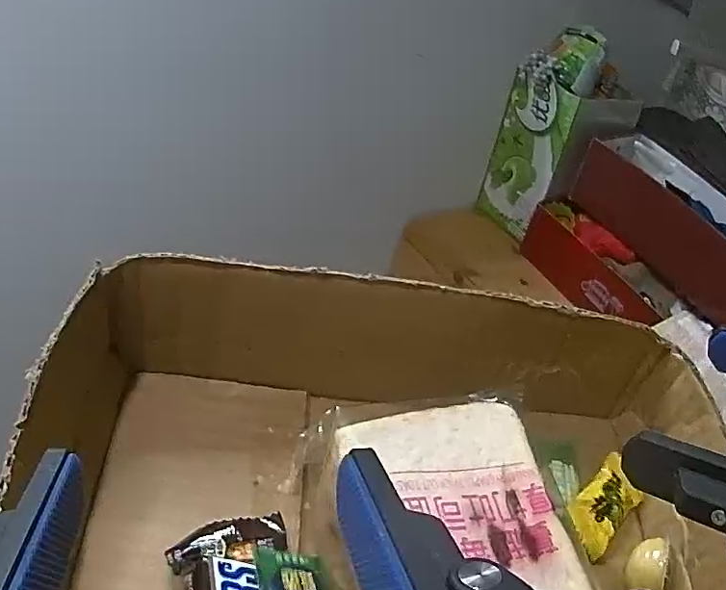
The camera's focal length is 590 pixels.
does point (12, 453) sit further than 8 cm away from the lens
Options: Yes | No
Yes
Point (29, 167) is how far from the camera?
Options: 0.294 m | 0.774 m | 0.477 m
0.477 m
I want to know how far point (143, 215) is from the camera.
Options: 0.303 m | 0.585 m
0.585 m
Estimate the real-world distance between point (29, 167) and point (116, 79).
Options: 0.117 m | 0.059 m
0.117 m
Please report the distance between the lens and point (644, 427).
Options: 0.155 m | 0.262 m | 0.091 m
0.262 m
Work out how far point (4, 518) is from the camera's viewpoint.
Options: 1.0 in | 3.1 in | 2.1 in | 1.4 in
3.1 in
